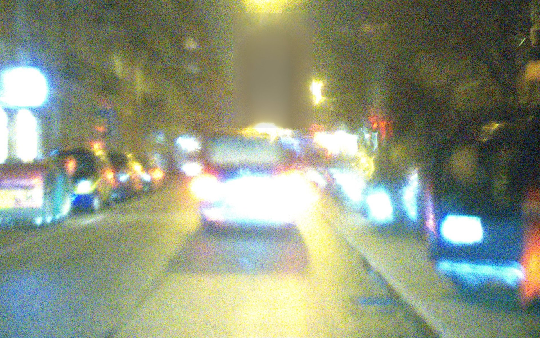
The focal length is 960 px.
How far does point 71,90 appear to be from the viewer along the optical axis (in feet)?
127

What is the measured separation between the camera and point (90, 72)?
4001 cm

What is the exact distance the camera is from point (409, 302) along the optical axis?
10.1 m

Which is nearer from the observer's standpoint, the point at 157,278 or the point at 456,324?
the point at 456,324

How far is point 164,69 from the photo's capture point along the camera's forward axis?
65617 millimetres

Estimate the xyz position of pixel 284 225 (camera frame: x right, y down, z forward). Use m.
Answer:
(0.29, 1.09, 17.68)

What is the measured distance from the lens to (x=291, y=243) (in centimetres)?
1757

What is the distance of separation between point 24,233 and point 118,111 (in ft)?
87.6

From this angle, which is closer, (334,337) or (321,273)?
(334,337)

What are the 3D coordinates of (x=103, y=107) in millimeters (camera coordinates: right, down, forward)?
(-7888, -2751, 46031)

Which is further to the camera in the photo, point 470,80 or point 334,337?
point 470,80

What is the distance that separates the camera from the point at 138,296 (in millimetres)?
10762

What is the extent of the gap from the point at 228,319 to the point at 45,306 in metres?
2.04

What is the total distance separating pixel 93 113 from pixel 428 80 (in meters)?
24.5

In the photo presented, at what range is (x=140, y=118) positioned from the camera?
196 ft

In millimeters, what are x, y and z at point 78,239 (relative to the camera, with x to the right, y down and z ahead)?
(-3422, 1320, 17347)

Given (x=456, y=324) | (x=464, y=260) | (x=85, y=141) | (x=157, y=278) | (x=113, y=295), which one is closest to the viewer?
(x=456, y=324)

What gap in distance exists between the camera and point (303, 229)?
702 inches

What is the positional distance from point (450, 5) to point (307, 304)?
17.8m

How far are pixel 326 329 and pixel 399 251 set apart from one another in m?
6.61

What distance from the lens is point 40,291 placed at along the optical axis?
11.1 m

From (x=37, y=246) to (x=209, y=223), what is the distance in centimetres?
311

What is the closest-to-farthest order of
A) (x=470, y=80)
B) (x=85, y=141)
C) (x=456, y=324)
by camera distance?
(x=456, y=324), (x=470, y=80), (x=85, y=141)
